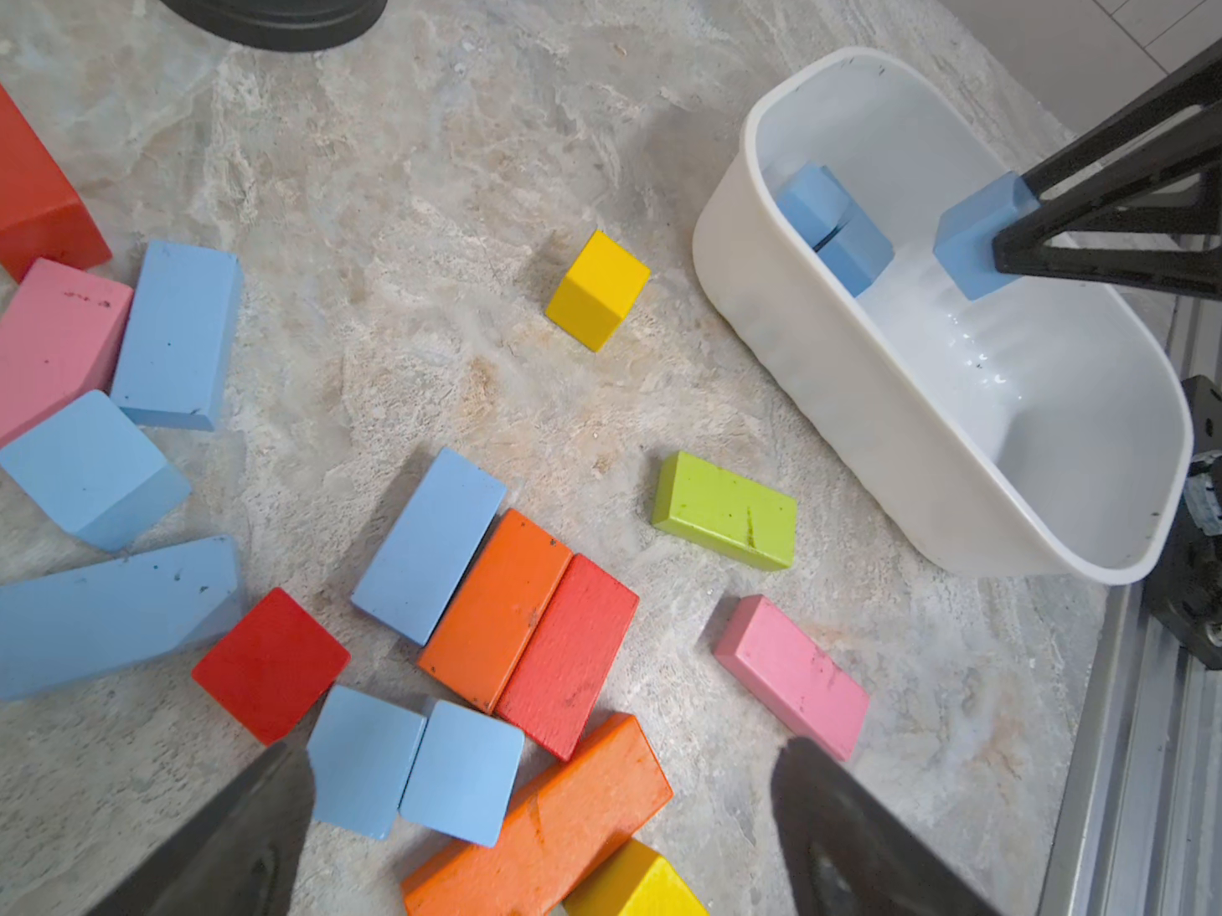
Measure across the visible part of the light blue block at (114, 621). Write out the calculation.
Real size ≈ 2.8 cm
Edge pixels: (101, 563), (125, 667)
Apparent size = √((125 − 101)² + (667 − 563)²) = 107 px
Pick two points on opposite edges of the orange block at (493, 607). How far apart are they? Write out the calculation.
Real size ≈ 2.8 cm
Edge pixels: (462, 589), (533, 631)
Apparent size = √((533 − 462)² + (631 − 589)²) = 82 px
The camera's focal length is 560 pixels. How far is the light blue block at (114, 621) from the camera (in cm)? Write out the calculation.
Depth = focal length × real size / apparent size = 560 × 2.8 / 107 = 14.7 cm
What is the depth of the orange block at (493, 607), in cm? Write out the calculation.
Depth = focal length × real size / apparent size = 560 × 2.8 / 82 = 19.1 cm
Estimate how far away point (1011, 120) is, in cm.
44.7
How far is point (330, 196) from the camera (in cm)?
23.4
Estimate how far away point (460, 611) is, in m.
0.184
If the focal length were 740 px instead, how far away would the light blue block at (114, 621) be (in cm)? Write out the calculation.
Depth = focal length × real size / apparent size = 740 × 2.8 / 107 = 19.4 cm
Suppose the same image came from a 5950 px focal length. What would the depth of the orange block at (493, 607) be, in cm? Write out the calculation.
Depth = focal length × real size / apparent size = 5950 × 2.8 / 82 = 203.2 cm
